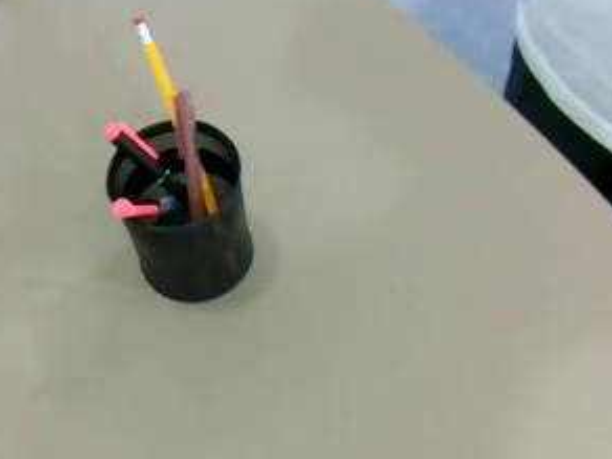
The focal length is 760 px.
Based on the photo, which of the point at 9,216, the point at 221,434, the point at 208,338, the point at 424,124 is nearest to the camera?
the point at 221,434

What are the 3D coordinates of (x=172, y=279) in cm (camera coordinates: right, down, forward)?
(-8.7, 3.3, 49.3)

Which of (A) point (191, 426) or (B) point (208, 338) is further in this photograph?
(B) point (208, 338)

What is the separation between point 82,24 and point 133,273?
0.275 metres

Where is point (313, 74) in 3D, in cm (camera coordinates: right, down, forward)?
(0.8, -12.8, 62.3)

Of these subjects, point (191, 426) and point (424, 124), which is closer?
point (191, 426)

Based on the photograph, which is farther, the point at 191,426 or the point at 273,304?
the point at 273,304

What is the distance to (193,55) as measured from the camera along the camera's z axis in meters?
0.638

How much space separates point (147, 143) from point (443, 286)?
0.221 m

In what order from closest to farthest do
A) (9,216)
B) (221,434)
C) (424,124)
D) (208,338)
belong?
(221,434) → (208,338) → (9,216) → (424,124)

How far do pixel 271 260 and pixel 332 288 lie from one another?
4.7 cm

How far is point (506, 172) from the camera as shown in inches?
22.43

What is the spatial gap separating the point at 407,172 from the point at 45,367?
299 mm

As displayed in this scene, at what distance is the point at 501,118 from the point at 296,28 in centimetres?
19.2

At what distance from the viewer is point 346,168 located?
0.573m

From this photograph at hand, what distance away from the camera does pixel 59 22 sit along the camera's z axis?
66.9 centimetres

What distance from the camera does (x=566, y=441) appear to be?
0.462 metres

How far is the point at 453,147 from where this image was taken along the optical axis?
58.2cm

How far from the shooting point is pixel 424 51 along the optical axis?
2.087ft

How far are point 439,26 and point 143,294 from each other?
1684 mm

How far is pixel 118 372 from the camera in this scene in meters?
0.489

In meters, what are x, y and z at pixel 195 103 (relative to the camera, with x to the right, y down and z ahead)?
(-0.087, -0.103, 0.608)

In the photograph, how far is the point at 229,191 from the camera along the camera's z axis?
1.537 feet
